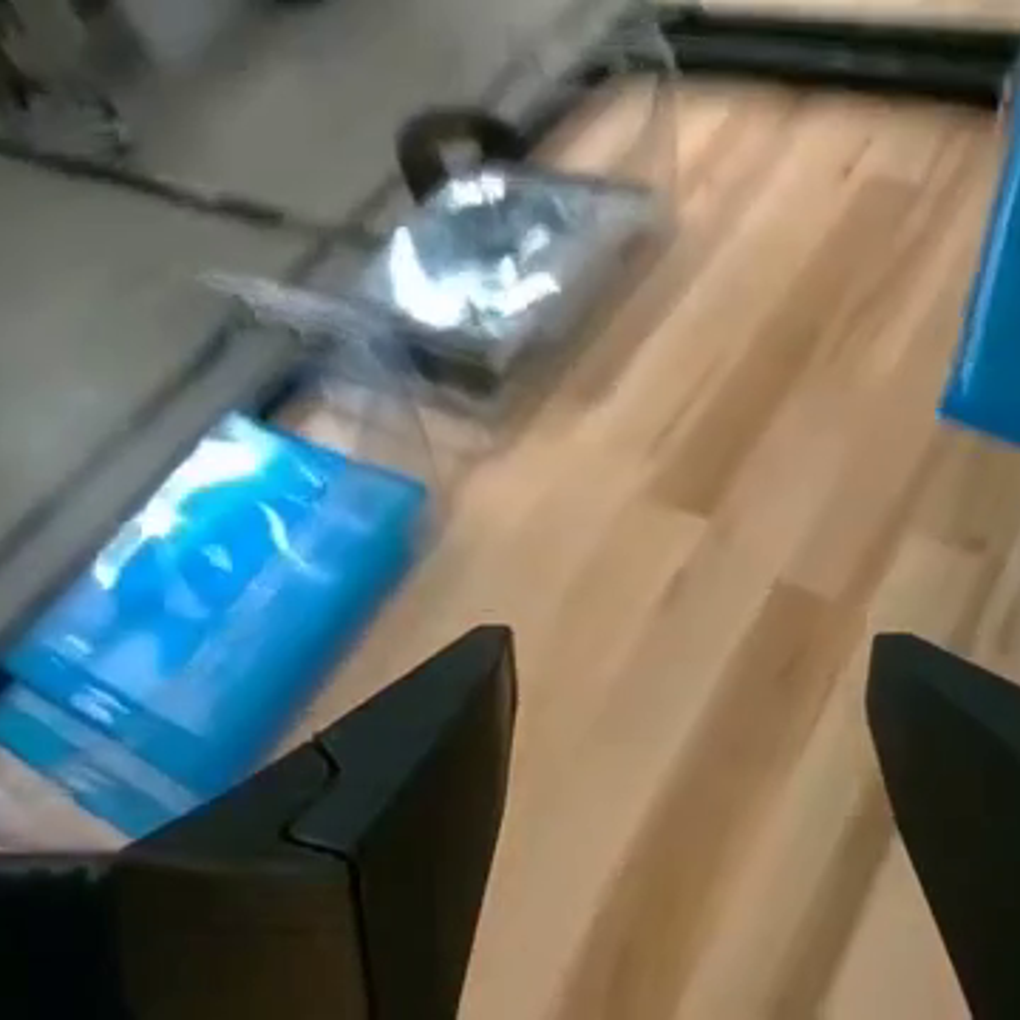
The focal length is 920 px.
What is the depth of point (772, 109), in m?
0.672
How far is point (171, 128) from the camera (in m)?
2.755
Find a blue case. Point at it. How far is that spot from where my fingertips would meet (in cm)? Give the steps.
Where the fingertips would meet: at (709, 678), depth ≈ 11.0 cm
Blue case: at (185, 647), depth ≈ 41.7 cm
Ahead = object depth - fingertip depth = 41.7 - 11.0 = 30.7 cm
Right of the fingertips ≈ -21.0 cm
Down from the fingertips ≈ 4.0 cm
Total distance = sqrt(ahead^2 + right^2 + down^2) = sqrt(30.7^2 + (-21.0)^2 + 4.0^2) = 37.4 cm
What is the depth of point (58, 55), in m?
3.109
